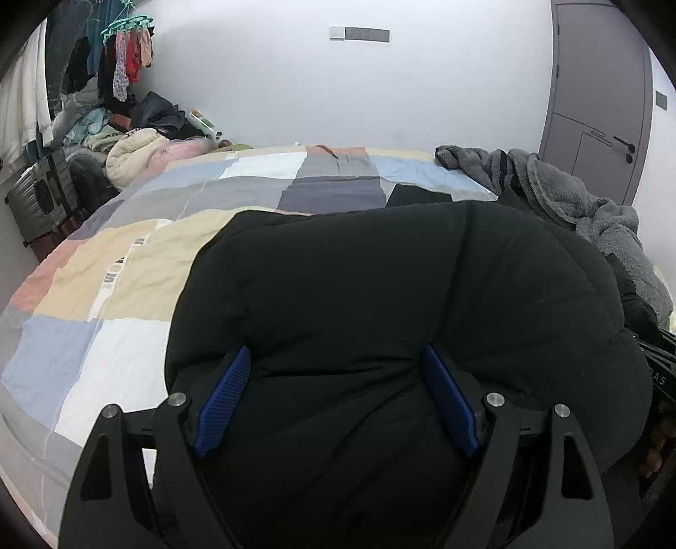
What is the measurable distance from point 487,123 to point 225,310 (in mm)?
1904

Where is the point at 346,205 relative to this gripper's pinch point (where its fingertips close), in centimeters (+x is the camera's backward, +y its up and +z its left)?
(-28.6, 15.6, -1.8)

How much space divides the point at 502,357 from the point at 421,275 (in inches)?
2.17

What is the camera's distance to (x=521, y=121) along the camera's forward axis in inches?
47.89

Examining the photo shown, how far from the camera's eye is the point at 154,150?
1051 millimetres

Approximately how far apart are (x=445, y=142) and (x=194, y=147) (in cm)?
154.6

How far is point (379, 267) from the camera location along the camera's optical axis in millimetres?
116

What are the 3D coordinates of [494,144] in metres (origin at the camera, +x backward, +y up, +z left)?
(-1.379, 0.934, -1.099)

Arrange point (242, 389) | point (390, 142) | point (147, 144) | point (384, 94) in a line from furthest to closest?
point (390, 142)
point (384, 94)
point (147, 144)
point (242, 389)

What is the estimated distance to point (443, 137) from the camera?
140.9 cm

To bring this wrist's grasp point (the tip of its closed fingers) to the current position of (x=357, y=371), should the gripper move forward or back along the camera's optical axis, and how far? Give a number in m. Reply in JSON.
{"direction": "back", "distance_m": 0.028}

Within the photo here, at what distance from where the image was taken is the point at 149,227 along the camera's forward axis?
362 millimetres

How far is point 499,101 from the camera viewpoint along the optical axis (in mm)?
1162

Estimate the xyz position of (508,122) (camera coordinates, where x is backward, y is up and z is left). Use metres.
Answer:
(-1.244, 1.075, -1.189)

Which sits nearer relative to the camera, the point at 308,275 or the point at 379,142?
the point at 308,275

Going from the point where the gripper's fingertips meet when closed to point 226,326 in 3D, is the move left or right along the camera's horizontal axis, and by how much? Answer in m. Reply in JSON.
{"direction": "left", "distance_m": 0.048}

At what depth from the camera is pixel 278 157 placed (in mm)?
609

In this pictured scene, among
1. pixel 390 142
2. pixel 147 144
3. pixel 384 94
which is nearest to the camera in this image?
pixel 147 144

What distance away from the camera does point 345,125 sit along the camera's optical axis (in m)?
1.402

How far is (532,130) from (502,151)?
1456 mm

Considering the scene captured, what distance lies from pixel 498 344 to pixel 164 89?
205.0cm

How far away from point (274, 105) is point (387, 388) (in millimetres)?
1680

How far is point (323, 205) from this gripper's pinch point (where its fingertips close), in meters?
0.324

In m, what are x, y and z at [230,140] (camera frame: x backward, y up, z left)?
(-1.438, 0.908, 0.687)

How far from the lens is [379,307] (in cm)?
11.1

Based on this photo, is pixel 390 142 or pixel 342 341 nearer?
pixel 342 341

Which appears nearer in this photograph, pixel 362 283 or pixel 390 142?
pixel 362 283
